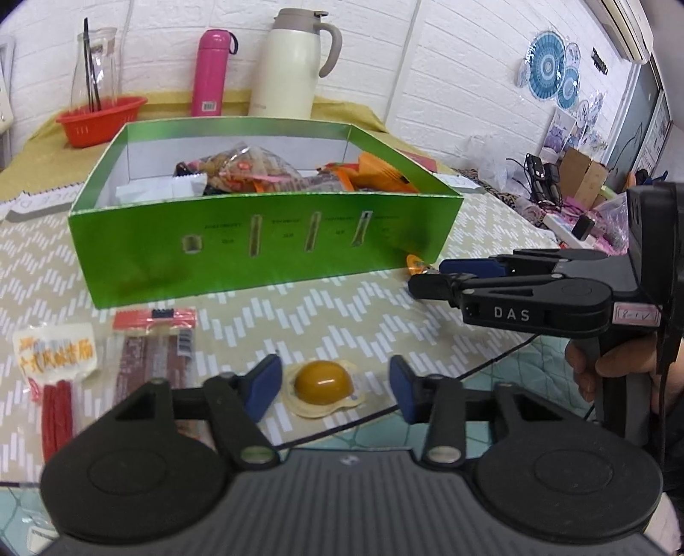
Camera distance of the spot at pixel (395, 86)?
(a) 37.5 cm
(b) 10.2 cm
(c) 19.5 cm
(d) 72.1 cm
d

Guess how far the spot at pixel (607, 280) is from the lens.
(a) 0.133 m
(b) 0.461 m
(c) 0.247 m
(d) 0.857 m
a

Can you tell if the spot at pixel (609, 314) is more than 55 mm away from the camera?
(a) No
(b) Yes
b

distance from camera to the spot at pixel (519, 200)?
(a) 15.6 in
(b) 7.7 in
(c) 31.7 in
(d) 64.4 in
c

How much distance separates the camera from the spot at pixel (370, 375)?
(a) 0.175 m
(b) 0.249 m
a

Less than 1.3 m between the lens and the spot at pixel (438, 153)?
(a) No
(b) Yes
b

